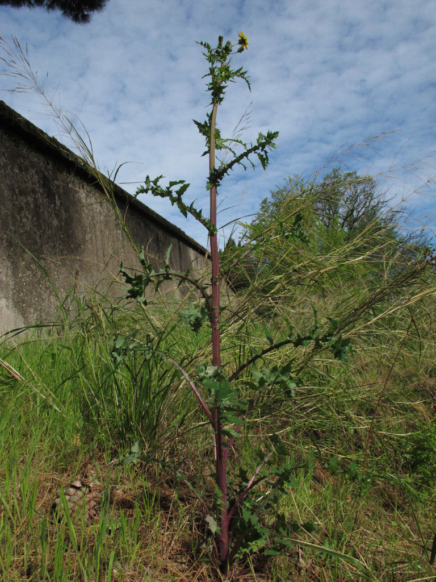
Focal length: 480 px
Query: Estimate the camera's range to the pine cone seen at (79, 497).
Result: 1015 mm
Query: Estimate the camera's range to the spot at (163, 447).
Result: 1074 mm
Query: Estimate the camera's range to the spot at (58, 428).
Result: 1118 mm
